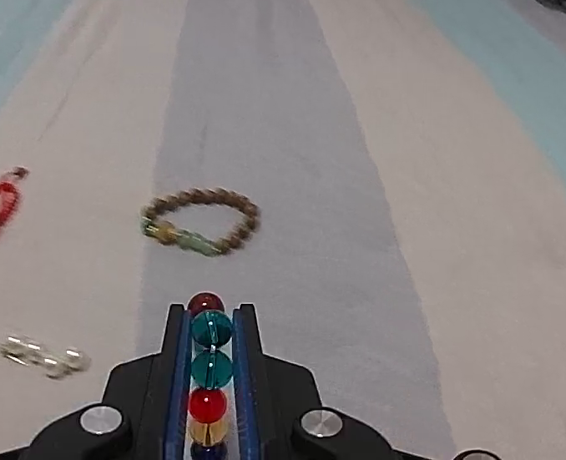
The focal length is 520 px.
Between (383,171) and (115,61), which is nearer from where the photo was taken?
(383,171)

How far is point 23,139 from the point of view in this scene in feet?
1.163

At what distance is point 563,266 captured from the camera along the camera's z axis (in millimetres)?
297

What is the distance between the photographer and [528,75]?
46.6 cm

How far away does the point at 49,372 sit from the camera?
0.228m

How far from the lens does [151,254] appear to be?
0.286m

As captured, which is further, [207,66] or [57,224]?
[207,66]

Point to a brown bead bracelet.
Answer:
[203,222]

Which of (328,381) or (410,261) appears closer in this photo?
(328,381)

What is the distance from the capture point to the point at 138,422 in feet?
0.250

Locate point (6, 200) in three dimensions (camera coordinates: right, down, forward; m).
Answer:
(-0.181, -0.018, 0.303)

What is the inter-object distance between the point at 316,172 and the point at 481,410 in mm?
185

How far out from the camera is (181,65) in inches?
17.30

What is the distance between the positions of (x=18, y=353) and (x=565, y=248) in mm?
334

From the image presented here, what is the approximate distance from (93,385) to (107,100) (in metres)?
0.252

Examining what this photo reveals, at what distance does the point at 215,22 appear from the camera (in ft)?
1.675

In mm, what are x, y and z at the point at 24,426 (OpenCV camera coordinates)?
(-119, 96, 210)

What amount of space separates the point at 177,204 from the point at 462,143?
221 millimetres

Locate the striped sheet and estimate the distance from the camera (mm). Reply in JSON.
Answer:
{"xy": [453, 236], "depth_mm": 310}
